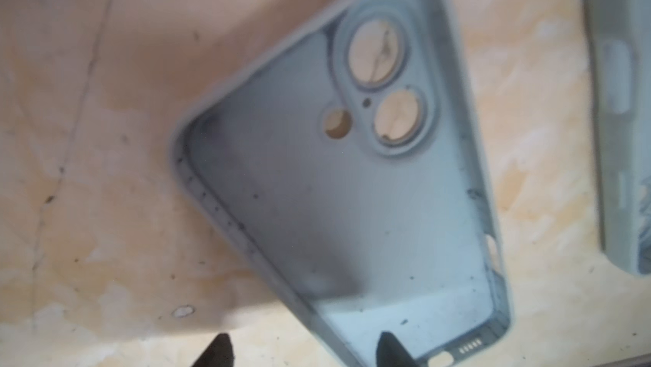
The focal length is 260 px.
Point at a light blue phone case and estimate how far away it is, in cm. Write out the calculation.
Location: (348, 196)
Edges: (270, 285), (476, 125)
Apparent size = √((476 - 270)² + (285 - 125)²) = 261 px
Physical size ≈ 8.4 cm
Depth = focal length × physical size / apparent size = 260 × 8.4 / 261 = 8.4 cm
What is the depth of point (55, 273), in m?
0.08
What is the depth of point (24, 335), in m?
0.09
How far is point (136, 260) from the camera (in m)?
0.08
